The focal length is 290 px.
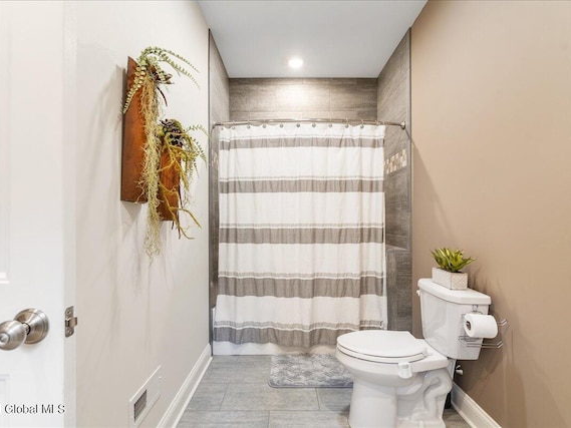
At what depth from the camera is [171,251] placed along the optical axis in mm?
1532

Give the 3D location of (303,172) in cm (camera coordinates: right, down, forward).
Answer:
(14, -32, 229)

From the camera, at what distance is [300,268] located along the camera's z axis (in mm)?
2303

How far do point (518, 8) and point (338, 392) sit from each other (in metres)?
2.22

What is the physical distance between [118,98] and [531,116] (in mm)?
1606

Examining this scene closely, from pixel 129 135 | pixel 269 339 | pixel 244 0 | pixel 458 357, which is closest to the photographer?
pixel 129 135

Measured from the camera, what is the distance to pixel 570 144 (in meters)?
1.04

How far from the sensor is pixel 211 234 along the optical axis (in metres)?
2.32

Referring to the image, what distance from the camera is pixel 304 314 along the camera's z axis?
2.30 m

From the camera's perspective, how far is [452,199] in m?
1.76

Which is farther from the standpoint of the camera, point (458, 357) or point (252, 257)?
point (252, 257)

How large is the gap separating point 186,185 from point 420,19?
82.8 inches

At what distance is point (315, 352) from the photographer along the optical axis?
2367mm

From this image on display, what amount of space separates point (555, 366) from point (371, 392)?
0.77 meters

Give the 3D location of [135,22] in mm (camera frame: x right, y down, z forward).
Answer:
(-594, -760, 1167)

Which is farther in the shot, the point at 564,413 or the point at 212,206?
the point at 212,206

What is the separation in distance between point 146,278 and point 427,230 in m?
1.77

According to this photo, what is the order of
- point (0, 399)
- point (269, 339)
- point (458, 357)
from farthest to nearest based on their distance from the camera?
point (269, 339) > point (458, 357) > point (0, 399)

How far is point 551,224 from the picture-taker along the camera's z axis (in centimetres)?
111

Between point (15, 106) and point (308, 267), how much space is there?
1.94m

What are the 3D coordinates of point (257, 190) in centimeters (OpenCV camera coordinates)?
(-22, -18, 230)

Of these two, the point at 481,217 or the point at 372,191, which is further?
the point at 372,191

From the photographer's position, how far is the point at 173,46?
1.56 metres
